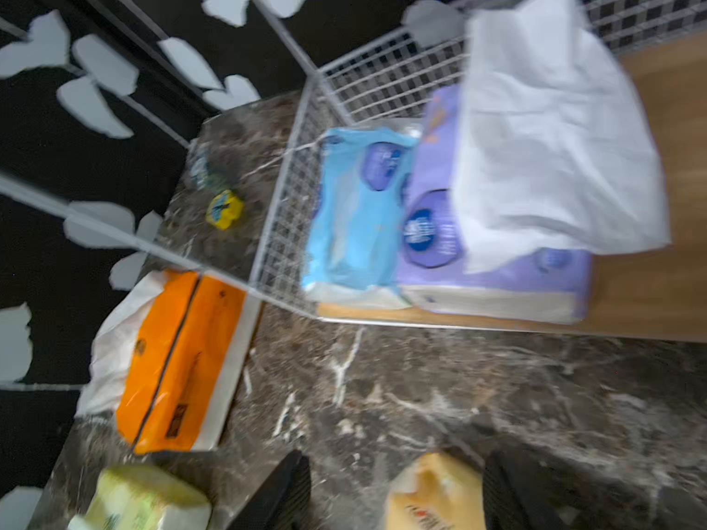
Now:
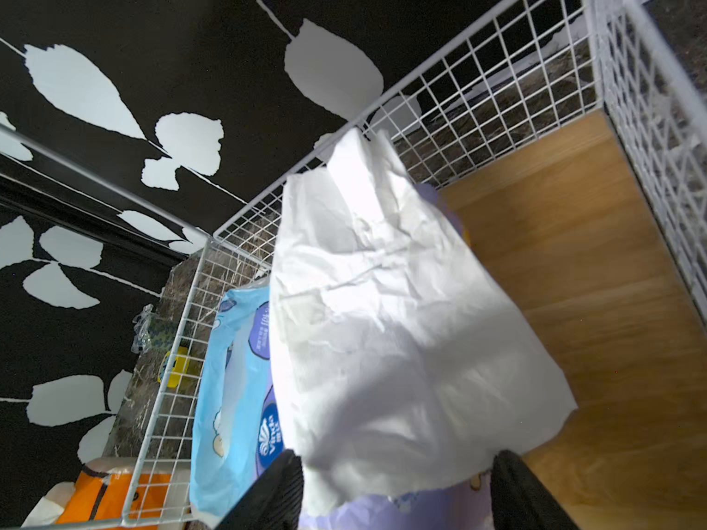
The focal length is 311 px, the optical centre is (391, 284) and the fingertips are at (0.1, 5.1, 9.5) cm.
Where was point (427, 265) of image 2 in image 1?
[604, 107]
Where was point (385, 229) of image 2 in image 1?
[569, 74]
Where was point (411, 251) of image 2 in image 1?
[594, 94]
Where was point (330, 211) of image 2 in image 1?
[522, 50]
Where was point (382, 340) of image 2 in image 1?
[557, 158]
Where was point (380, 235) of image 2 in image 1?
[563, 78]
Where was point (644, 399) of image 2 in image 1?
out of view
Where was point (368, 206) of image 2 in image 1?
[556, 53]
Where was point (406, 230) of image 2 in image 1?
[590, 77]
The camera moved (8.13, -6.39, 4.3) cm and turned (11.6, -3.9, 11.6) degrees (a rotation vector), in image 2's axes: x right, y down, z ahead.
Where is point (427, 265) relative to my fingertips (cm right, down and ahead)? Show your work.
Same point in image 1: (604, 107)
Lens distortion: small
With the camera's turn undone = (604, 107) rotated by (-11.6, 3.9, -11.6) degrees = (580, 139)
Shift in x = 580 - 427 = 153 px
Pixels from centre = 580 - 391 = 189 px
Depth = (focal length * move right - pixels from centre * move ahead) / shift = (311 * 8.13 - 189 * 4.3) / 153 = (2528.43 - 812.7) / 153 = 1715.73 / 153 = 11.2 cm
Right of the camera = (x - centre x) * depth / focal length = (427 - 391) * 11.2 / 311 = 1.3 cm
Down from the camera = (y - centre y) * depth / focal length = (265 - 284) * 11.2 / 311 = -0.7 cm
From the fingertips = (right, down, depth) - fingertips = (1.3, -0.7, 11.2) - (0.1, 5.1, 9.5) = (1.2, -5.8, 1.7) cm
If I closed now, would that point be between the fingertips? no
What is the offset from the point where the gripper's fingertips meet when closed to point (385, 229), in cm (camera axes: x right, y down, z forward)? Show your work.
Same point in image 1: (569, 74)
Lens distortion: small
With the camera's turn undone = (569, 74) rotated by (-11.6, 3.9, -11.6) degrees = (538, 120)
Shift in x = 538 - 385 = 153 px
Pixels from centre = 538 - 391 = 147 px
Depth = (focal length * move right - pixels from centre * move ahead) / shift = (311 * 8.13 - 147 * 4.3) / 153 = (2528.43 - 632.1) / 153 = 1896.33 / 153 = 12.4 cm
Right of the camera ≈ -0.3 cm
Down from the camera ≈ -2.0 cm
From the fingertips = (right, down, depth) - fingertips = (-0.3, -2.0, 12.4) - (0.1, 5.1, 9.5) = (-0.4, -7.1, 2.9) cm
If I closed now, would that point be between the fingertips? no
